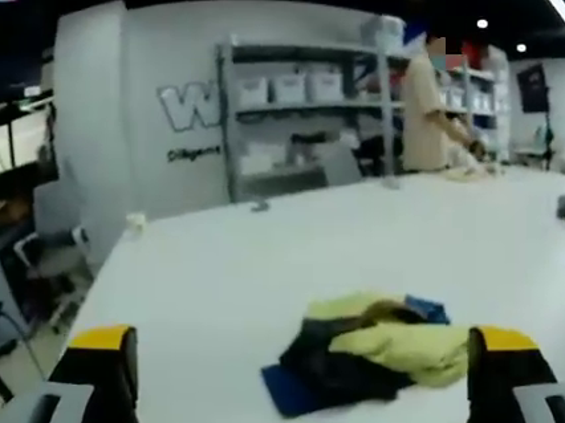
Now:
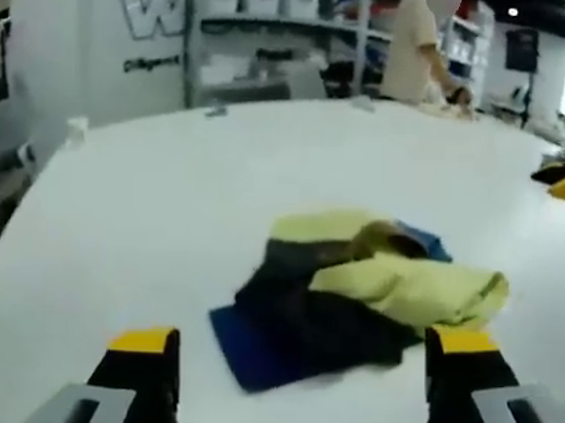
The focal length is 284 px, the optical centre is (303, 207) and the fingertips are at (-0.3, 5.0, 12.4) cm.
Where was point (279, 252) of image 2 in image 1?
[309, 327]
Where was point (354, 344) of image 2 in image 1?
[361, 385]
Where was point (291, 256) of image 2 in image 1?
[316, 329]
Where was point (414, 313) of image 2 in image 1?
[404, 363]
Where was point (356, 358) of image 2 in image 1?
[362, 395]
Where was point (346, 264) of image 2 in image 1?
[354, 331]
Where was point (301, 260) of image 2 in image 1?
[323, 331]
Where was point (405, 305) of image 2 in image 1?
[395, 358]
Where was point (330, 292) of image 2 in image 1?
[342, 351]
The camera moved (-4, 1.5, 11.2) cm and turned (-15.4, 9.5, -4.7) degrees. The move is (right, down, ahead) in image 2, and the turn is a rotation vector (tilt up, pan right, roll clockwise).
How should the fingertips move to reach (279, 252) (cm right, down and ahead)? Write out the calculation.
In image 1: (309, 327)
Lens distortion: small
With the camera's turn undone = (309, 327) rotated by (15.4, -9.5, 4.7) degrees = (256, 243)
Parallax in x = 256 - 279 = -23 px
Pixels from centre = 256 - 303 = -47 px
Depth = (focal length * move right - pixels from centre * move ahead) / parallax = (284 * (-4) - (-47) * 11.2) / (-23) = (-1136 - (-526.4)) / (-23) = -609.6 / (-23) = 26.5 cm
Right of the camera = (x - centre x) * depth / focal length = (279 - 303) * 26.5 / 284 = -2.2 cm
Down from the camera = (y - centre y) * depth / focal length = (252 - 207) * 26.5 / 284 = 4.2 cm
Offset = (right, down, depth) - fingertips = (-2.2, 4.2, 26.5) - (-0.3, 5.0, 12.4) = (-1.9, -0.8, 14.1) cm
If I closed now, would that point be between the fingertips? no
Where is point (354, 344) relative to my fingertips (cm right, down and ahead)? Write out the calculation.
In image 1: (361, 385)
Lens distortion: large, but it mostly cancels out here
With the camera's turn undone = (361, 385) rotated by (15.4, -9.5, 4.7) degrees = (299, 292)
Parallax in x = 299 - 354 = -55 px
Pixels from centre = 299 - 303 = -4 px
Depth = (focal length * move right - pixels from centre * move ahead) / parallax = (284 * (-4) - (-4) * 11.2) / (-55) = (-1136 - (-44.8)) / (-55) = -1091.2 / (-55) = 19.8 cm
Right of the camera ≈ 4.0 cm
Down from the camera ≈ 10.5 cm
Offset = (right, down, depth) - fingertips = (4.0, 10.5, 19.8) - (-0.3, 5.0, 12.4) = (4.3, 5.5, 7.4) cm
If I closed now, would that point be between the fingertips? no
